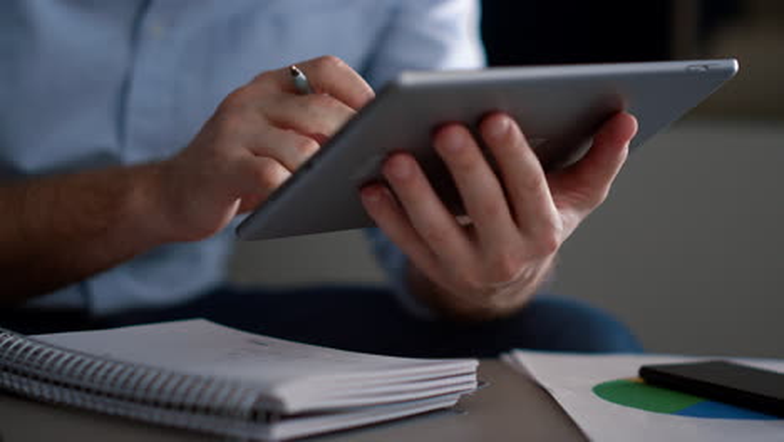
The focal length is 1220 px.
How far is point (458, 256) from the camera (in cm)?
65.1
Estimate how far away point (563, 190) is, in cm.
69.1
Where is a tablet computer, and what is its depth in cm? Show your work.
Position in the image: (468, 99)
Edge pixels: (237, 230), (736, 62)
Apparent span = √((736 - 237)² + (230 - 62)²) = 527 px
True span ≈ 26.0 cm
Distance = focal length × true span / apparent span = 1220 × 26.0 / 527 = 60.2 cm
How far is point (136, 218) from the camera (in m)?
0.817
